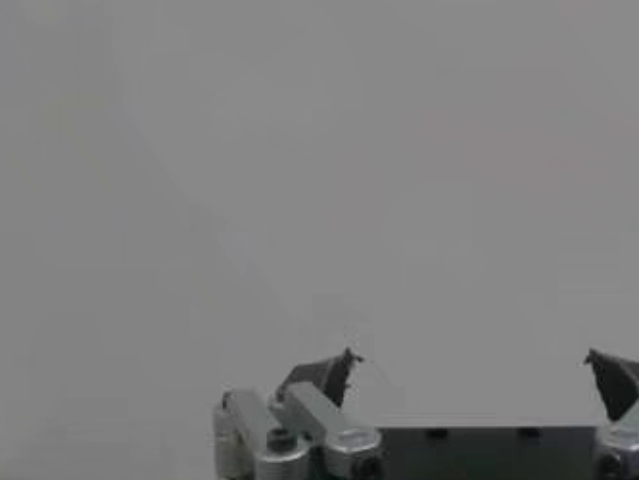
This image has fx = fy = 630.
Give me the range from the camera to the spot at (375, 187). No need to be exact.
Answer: Approximately 60 centimeters.
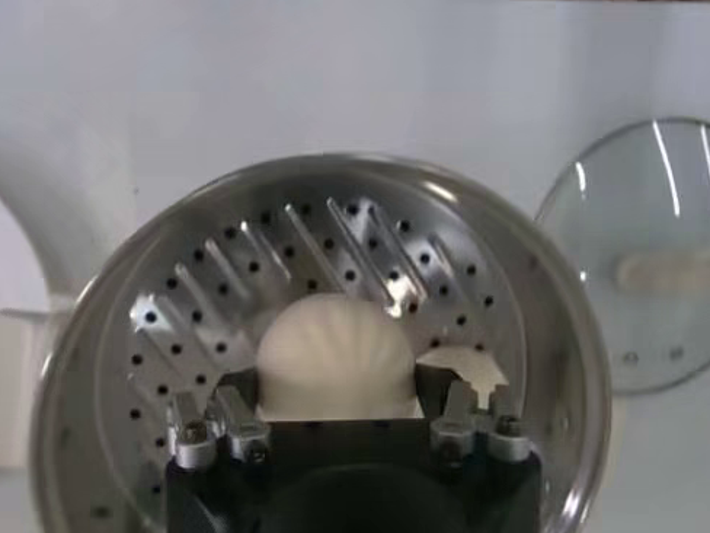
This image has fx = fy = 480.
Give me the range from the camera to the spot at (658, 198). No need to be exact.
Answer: Approximately 51 centimeters.
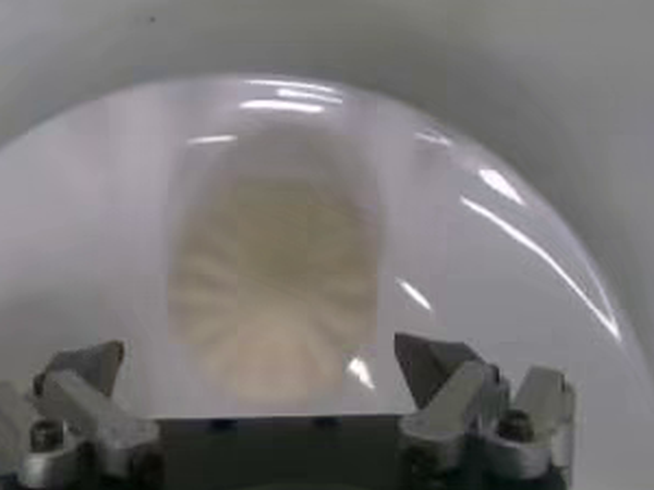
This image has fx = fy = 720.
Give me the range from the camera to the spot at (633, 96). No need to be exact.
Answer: Approximately 33 centimeters.
